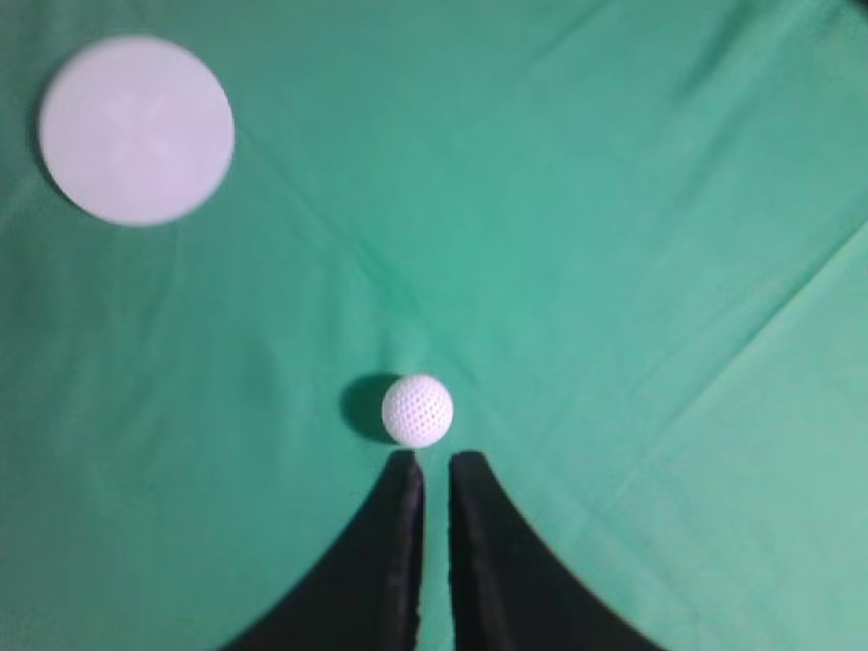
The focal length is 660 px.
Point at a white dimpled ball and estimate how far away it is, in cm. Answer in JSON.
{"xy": [417, 403], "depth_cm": 36.7}
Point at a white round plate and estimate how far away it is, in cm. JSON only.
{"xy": [137, 128], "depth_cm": 43.8}
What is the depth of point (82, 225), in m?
0.433
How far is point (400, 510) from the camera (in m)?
0.092
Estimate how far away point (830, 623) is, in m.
0.374
